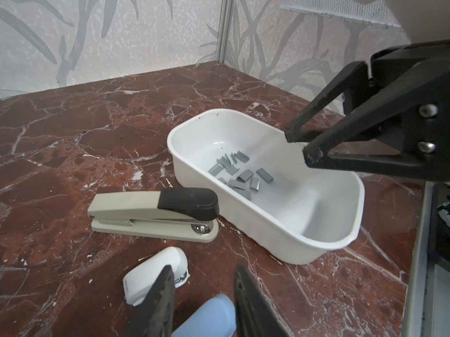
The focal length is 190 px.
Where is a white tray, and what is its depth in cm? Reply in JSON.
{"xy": [264, 218], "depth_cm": 19.0}
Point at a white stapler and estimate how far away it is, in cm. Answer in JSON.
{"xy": [153, 268], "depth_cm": 17.3}
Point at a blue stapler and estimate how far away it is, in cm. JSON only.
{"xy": [209, 315], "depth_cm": 14.5}
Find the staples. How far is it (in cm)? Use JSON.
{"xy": [241, 175], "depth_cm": 31.2}
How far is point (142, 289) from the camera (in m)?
0.167
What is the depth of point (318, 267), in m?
0.226
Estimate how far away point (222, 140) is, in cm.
38.2
